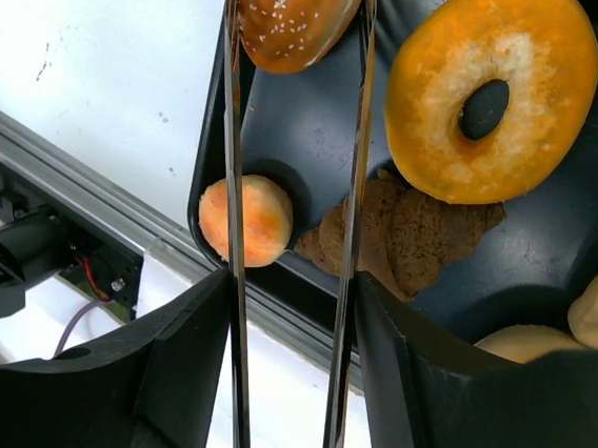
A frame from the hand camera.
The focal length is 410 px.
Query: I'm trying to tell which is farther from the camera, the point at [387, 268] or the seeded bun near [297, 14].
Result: The point at [387, 268].
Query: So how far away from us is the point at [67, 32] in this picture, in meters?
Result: About 0.309m.
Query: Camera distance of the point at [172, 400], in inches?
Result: About 3.4in.
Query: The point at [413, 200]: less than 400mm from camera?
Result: Yes.
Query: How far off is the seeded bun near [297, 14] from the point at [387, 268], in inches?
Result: About 5.1in.
